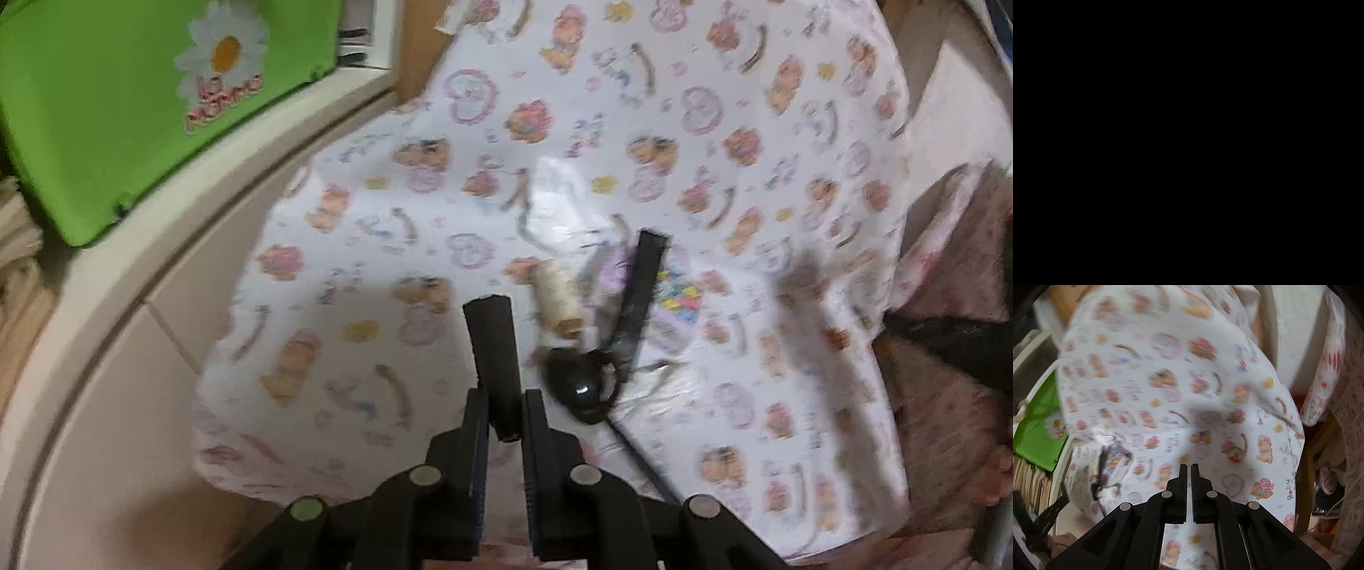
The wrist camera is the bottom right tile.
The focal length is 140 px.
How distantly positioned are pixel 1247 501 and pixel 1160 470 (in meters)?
0.14

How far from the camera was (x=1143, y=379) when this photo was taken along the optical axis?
0.17m

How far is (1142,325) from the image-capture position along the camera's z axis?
0.366 ft

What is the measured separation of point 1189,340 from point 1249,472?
7.02 inches

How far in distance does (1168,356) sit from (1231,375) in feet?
0.27

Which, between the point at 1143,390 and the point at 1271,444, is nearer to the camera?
the point at 1271,444

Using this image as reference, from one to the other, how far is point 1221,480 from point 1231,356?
15.4 centimetres

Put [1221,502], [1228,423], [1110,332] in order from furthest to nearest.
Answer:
[1228,423] → [1110,332] → [1221,502]

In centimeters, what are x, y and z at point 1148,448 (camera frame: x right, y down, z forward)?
(-7.6, 3.0, 24.4)

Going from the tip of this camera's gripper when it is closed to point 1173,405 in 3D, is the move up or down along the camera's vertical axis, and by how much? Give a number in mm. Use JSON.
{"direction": "up", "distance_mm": 79}

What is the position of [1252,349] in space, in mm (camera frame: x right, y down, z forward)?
(67, -87, 108)

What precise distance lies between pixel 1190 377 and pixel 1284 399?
0.424 feet

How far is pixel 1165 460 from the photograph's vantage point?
219 millimetres

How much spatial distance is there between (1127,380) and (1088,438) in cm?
25.7

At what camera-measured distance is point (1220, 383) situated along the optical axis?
0.549ft

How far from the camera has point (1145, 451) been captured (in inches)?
9.59

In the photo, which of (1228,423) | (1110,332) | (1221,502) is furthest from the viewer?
(1228,423)

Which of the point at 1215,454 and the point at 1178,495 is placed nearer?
the point at 1178,495

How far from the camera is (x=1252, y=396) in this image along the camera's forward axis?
17.5cm

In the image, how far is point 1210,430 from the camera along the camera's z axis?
220mm

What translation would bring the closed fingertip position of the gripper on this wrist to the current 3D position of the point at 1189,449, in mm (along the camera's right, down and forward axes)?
(-1, -10, 85)

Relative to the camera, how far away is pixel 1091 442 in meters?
0.33

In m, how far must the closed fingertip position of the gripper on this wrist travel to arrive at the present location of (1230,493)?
0.07

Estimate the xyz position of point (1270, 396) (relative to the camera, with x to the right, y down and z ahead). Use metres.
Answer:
(0.107, -0.046, 0.148)

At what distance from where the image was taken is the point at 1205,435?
0.22 metres

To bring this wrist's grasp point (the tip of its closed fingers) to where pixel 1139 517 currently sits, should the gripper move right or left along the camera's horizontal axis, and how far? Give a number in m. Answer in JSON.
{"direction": "left", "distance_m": 0.030}

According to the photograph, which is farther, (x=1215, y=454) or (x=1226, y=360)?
(x=1215, y=454)
